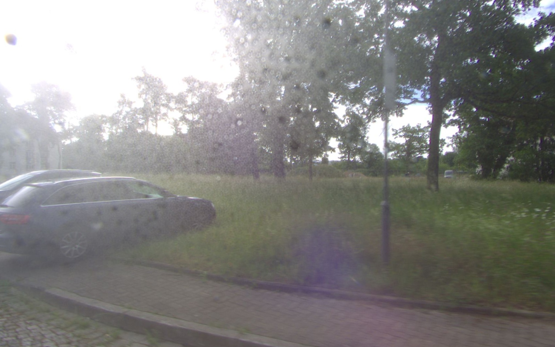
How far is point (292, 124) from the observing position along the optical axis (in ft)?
117

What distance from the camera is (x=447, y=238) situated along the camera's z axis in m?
5.25

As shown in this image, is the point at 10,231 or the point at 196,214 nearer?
the point at 10,231

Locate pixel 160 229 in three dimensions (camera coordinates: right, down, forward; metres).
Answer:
(-2.50, 1.15, 7.12)

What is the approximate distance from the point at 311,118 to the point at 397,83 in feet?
94.2

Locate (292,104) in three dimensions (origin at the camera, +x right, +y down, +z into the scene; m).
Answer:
(1.48, -6.59, 34.00)

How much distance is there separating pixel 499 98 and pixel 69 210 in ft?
73.6

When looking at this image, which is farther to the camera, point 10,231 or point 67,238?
point 67,238

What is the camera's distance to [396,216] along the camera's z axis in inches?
223

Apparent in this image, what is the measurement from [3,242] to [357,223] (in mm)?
5785

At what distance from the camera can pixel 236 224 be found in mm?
7486

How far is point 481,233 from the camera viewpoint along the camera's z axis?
5.33m

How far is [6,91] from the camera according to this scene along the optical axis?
60.0m

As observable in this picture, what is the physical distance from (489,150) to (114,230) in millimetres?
46052

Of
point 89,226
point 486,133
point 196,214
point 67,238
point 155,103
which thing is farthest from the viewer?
point 155,103

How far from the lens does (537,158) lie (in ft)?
121

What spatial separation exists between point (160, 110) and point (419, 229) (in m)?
76.6

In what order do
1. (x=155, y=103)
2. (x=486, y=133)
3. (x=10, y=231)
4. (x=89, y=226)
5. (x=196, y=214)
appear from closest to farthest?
(x=10, y=231), (x=89, y=226), (x=196, y=214), (x=486, y=133), (x=155, y=103)

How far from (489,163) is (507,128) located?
4.25m

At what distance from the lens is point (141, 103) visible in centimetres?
5873

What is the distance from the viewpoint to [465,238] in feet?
15.9

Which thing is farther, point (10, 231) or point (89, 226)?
point (89, 226)

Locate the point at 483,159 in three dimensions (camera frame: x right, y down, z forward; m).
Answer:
(24.77, -1.61, 41.59)
